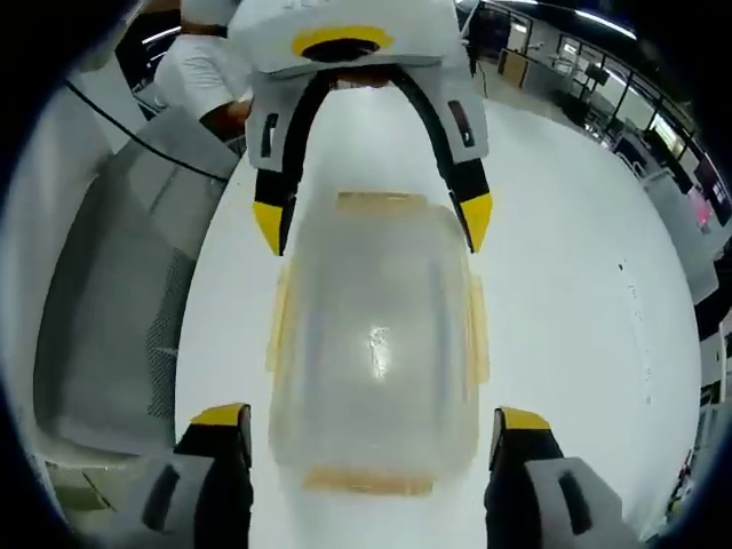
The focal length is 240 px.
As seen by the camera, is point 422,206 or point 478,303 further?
point 422,206

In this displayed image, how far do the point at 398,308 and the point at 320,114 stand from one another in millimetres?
396

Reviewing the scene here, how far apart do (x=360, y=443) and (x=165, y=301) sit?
265 mm

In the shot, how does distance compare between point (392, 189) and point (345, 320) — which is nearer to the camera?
point (345, 320)

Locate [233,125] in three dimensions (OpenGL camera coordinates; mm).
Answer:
(-377, 470, -484)

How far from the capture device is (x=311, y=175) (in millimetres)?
278

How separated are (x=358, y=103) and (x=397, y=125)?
0.130 meters

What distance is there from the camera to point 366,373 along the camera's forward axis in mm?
175

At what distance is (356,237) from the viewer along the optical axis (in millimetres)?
228

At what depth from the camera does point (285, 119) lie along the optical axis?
0.093 m

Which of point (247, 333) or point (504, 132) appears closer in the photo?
point (247, 333)

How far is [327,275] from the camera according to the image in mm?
213

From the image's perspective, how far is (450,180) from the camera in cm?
11.2

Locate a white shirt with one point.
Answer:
(212, 74)

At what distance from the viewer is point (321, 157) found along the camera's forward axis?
0.965 ft

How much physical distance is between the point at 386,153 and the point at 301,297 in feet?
0.745

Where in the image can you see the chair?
[103,309]

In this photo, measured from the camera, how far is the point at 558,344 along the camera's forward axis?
17.9cm

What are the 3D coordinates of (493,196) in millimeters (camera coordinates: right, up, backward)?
(158, 119, -255)

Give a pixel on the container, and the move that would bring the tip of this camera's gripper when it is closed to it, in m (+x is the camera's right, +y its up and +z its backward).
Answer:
(372, 332), offset (-0.007, 0.023, -0.062)
